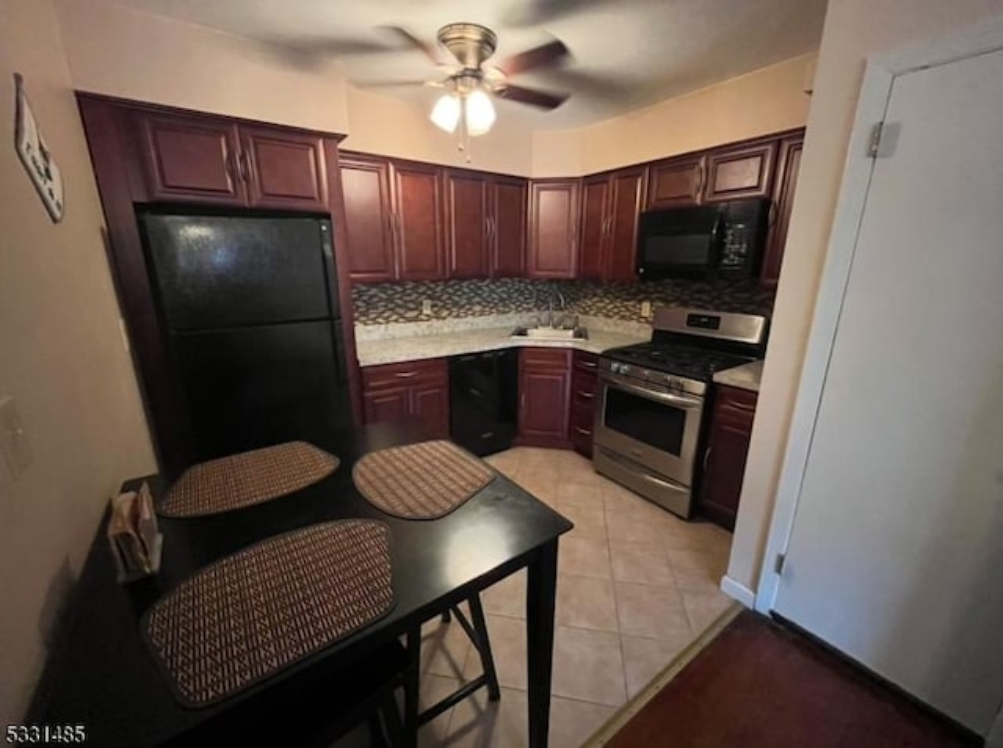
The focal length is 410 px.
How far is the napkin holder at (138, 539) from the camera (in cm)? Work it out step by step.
Edges: (123, 491), (145, 578)
True size ≈ 17.4 cm
Size in the image = √((145 − 123)² + (578 − 491)²) = 90 px
Distance = focal length × true size / size in the image = 410 × 17.4 / 90 = 79.3 cm
